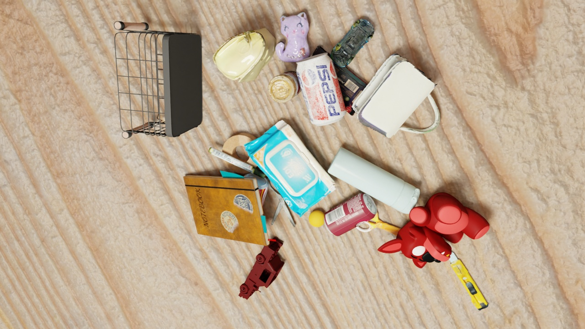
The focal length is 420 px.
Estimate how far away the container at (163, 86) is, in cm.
90.9
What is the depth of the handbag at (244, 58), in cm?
87.5
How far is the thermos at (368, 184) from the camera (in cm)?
93.1
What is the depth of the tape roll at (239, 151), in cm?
99.4
